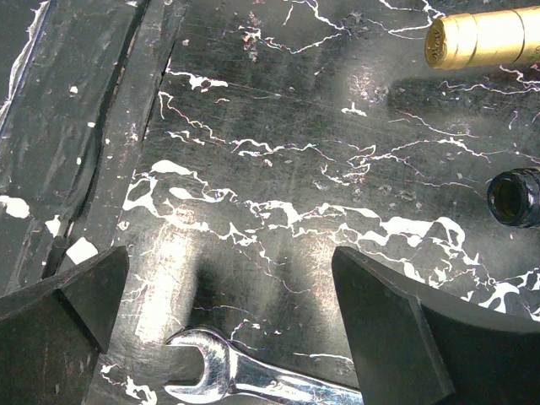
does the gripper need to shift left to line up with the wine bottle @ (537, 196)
nope
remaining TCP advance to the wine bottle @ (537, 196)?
2.5 cm
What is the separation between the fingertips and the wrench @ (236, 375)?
10.8 cm
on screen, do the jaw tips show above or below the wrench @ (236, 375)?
above
